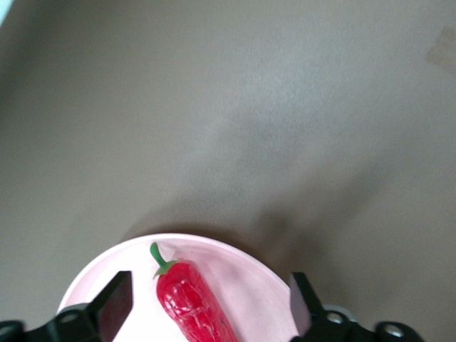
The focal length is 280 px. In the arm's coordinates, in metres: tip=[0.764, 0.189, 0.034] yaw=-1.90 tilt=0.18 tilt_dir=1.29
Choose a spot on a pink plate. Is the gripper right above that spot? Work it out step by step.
Pink plate: at (257, 275)
Where the gripper would land: (222, 259)
Gap right in the image ≈ 0.024 m
Gap up in the image ≈ -0.010 m
Image right, in the arm's axes = (cos(yaw), sin(yaw)) = (cos(-1.90), sin(-1.90)) = (-0.323, -0.946)
Image up, in the arm's axes = (-sin(yaw), cos(yaw)) = (0.946, -0.323)
Move = gap right × image right + gap up × image up = 0.024 × (-0.323, -0.946) + (-0.010) × (0.946, -0.323) = (-0.017, -0.019) m
Goal = tip + move = (0.764, 0.189) + (-0.017, -0.019) = (0.747, 0.170) m
Length of the move = √((-0.017)² + (-0.019)²) = 0.025 m
Lined up (within 0.02 m)? 0.025 ≥ 0.02, so no
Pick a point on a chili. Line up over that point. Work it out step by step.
Chili: at (191, 303)
Where the gripper would land: (222, 259)
Gap right in the image ≈ -0.018 m
Gap up in the image ≈ -0.025 m
Image right, in the arm's axes = (cos(yaw), sin(yaw)) = (cos(-1.90), sin(-1.90)) = (-0.323, -0.946)
Image up, in the arm's axes = (-sin(yaw), cos(yaw)) = (0.946, -0.323)
Move = gap right × image right + gap up × image up = -0.018 × (-0.323, -0.946) + (-0.025) × (0.946, -0.323) = (-0.018, 0.025) m
Goal = tip + move = (0.764, 0.189) + (-0.018, 0.025) = (0.746, 0.214) m
Length of the move = √((-0.018)² + 0.025²) = 0.031 m
Lined up already (within 0.02 m)? 0.031 ≥ 0.02, so no
